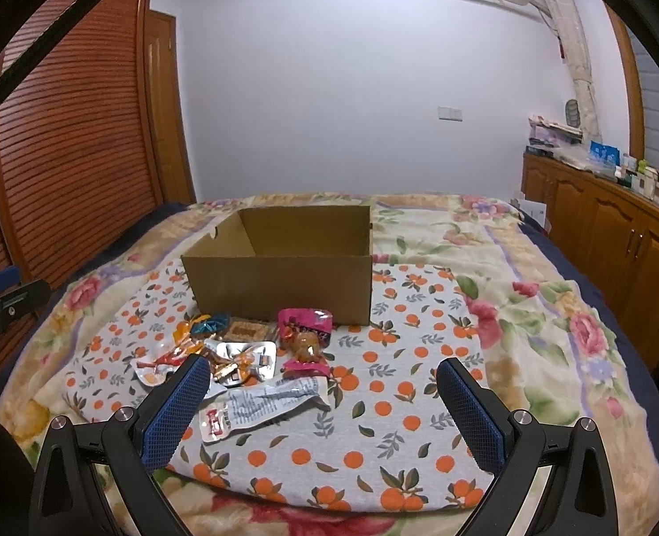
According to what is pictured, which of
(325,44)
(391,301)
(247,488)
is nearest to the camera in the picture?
(247,488)

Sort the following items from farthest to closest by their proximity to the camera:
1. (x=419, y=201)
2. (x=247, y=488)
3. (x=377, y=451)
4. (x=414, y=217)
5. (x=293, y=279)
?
(x=419, y=201) → (x=414, y=217) → (x=293, y=279) → (x=377, y=451) → (x=247, y=488)

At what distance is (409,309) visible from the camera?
1.495 ft

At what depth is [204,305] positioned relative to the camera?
451 millimetres

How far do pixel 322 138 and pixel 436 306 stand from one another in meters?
1.613

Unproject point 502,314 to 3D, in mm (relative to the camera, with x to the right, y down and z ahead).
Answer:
(331, 86, 440)

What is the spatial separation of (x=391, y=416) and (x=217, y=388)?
21.9 cm

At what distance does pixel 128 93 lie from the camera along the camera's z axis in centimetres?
69.3

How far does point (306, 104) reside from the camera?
1623mm

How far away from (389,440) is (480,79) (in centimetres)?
207.1

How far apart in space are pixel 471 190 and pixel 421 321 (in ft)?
5.590

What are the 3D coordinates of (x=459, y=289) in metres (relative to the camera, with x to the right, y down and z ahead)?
(0.254, 0.041, 0.491)

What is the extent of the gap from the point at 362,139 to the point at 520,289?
1533 mm

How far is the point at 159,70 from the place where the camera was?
129.1 cm

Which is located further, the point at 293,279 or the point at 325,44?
the point at 325,44

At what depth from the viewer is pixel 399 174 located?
1780 mm

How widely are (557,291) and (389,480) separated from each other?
55.8cm

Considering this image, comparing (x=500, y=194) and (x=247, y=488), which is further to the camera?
(x=500, y=194)

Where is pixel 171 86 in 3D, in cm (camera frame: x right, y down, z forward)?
(-119.2, -141.2, 148.8)

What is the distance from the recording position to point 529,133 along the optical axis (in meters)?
1.410

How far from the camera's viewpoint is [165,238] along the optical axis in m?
0.787

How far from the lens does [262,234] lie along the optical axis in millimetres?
624

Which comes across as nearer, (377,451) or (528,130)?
(377,451)
